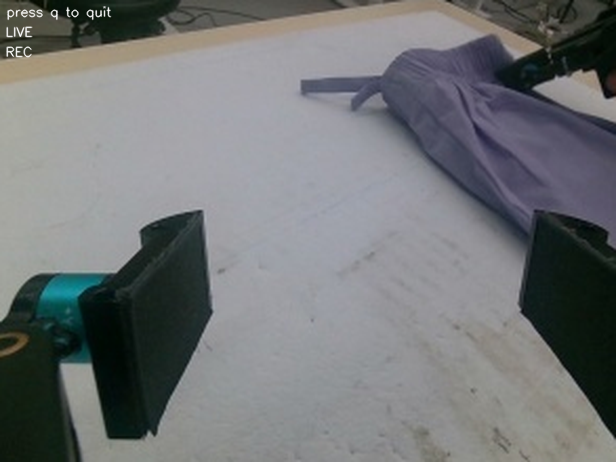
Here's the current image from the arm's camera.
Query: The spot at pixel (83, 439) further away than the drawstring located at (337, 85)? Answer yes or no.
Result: No
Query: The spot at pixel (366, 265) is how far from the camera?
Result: Roughly 0.230 m from the viewpoint.
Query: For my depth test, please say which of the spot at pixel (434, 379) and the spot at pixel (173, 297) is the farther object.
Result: The spot at pixel (434, 379).
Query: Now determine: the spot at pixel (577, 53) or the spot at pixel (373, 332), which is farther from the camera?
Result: The spot at pixel (577, 53) is the more distant one.
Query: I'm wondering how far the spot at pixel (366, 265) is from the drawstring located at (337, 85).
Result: ~0.172 m
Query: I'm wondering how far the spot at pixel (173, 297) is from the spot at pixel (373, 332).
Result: 0.133 m or so.
